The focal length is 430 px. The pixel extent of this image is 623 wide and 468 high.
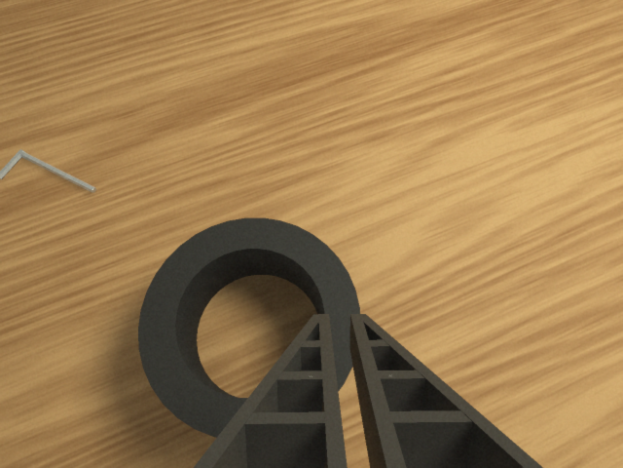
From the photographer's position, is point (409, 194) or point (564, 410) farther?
point (409, 194)

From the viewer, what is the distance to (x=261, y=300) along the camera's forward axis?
10.68 inches

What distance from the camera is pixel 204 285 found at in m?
0.247

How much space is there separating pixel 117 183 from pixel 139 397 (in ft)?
0.475

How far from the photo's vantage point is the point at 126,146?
31.3 centimetres

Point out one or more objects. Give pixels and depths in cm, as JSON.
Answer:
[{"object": "hex key", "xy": [45, 166], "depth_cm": 30.1}]

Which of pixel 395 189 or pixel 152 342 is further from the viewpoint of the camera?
pixel 395 189

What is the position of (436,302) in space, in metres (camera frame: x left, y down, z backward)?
(-0.080, 0.044, -0.273)

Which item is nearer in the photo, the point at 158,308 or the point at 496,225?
the point at 158,308

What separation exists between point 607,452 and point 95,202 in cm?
35.2

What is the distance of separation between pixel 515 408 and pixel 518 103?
0.224 metres

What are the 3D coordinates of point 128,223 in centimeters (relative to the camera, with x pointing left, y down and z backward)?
(12.4, -0.7, -29.0)

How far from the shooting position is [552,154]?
0.318m

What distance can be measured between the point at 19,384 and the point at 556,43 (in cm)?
46.3

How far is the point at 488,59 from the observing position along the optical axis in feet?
1.155

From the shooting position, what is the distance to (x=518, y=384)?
0.255 meters

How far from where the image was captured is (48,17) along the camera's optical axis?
0.360 metres

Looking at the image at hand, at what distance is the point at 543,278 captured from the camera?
0.281 meters
